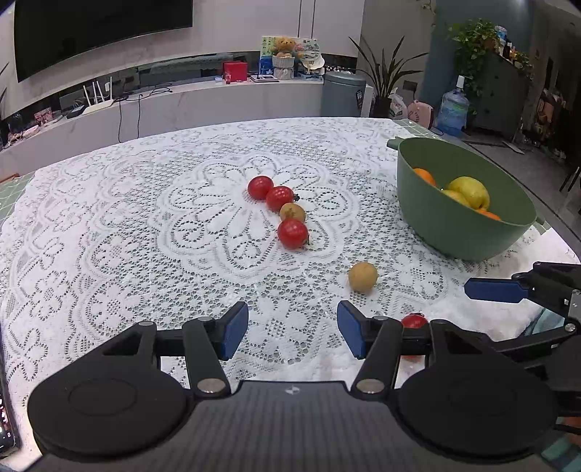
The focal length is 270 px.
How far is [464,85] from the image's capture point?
1834 mm

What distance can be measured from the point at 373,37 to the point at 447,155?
1.923m

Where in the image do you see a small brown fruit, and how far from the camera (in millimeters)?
[292,212], 278 millimeters

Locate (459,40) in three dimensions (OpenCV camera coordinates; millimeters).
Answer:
(1556, -1877, 1603)

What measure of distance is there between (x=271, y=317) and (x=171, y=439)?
0.174 m

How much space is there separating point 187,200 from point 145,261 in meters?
0.108

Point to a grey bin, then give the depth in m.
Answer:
(343, 93), 1.369 m

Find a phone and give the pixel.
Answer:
[5, 428]

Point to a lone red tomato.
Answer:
[414, 321]

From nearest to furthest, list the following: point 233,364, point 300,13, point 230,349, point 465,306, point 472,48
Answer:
point 230,349
point 233,364
point 465,306
point 300,13
point 472,48

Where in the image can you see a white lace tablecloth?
(109,218)

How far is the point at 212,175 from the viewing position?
37.0 cm

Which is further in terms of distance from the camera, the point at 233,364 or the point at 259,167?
the point at 259,167

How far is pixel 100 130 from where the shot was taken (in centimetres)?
117.2

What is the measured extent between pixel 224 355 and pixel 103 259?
9.05 inches

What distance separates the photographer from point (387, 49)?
1657 millimetres

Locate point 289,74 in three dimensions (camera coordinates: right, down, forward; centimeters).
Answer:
(-1.1, -108.9, 152.2)

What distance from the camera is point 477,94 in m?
1.872

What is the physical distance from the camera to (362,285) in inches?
8.90

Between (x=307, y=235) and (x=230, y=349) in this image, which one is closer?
(x=230, y=349)

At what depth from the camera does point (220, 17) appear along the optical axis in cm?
119.6

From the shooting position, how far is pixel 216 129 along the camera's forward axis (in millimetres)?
510

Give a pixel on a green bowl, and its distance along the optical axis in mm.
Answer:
(465, 232), 226 mm
